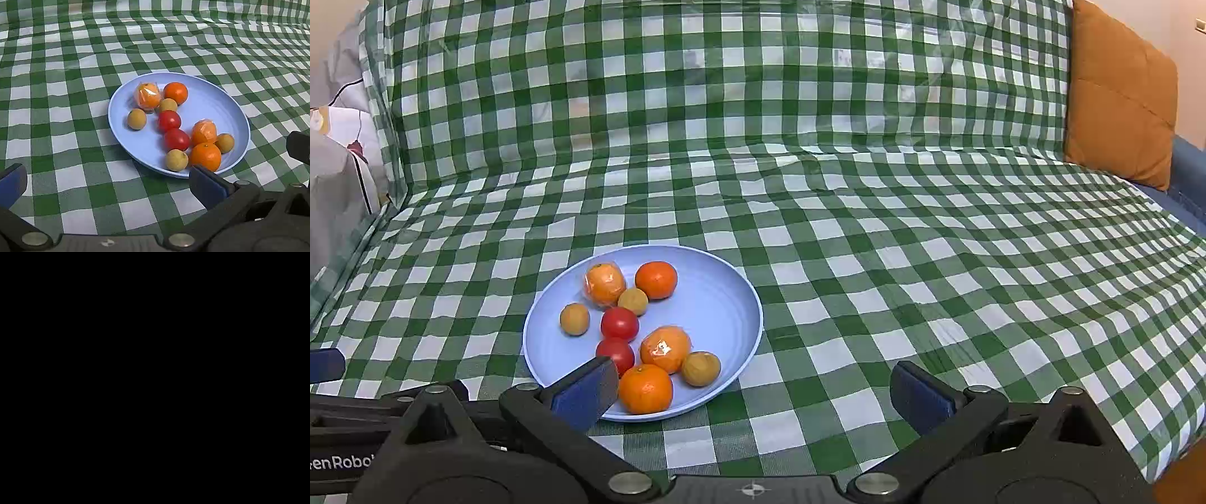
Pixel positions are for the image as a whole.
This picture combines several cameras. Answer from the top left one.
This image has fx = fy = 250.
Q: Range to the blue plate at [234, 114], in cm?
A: ~37.6 cm
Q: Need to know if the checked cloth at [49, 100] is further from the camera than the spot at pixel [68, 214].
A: yep
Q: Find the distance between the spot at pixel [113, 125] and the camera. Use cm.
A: ~31.2 cm
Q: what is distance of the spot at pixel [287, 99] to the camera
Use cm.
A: ~46.2 cm
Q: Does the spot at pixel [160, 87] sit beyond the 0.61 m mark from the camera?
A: nope
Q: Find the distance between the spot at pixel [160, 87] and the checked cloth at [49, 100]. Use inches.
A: ~7.0 in
